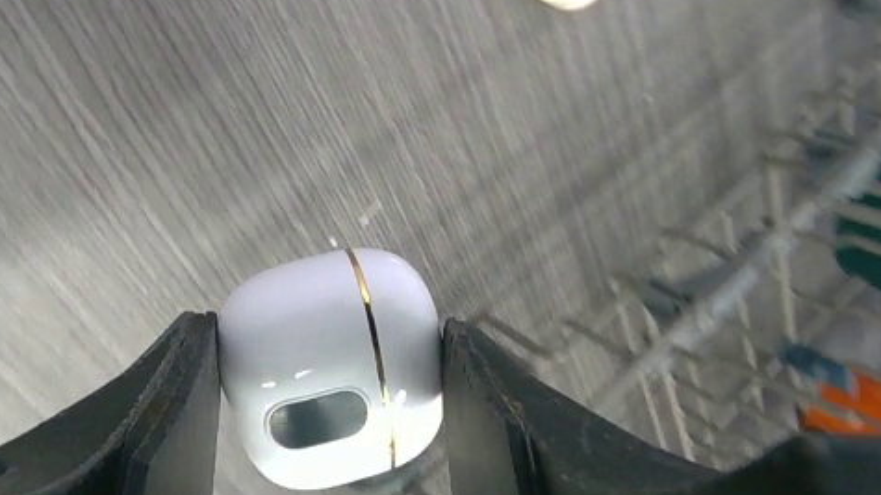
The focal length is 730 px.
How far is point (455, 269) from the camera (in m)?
0.302
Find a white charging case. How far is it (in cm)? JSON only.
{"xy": [329, 336], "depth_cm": 13.5}
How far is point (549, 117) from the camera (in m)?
0.297
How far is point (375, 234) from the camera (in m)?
0.276
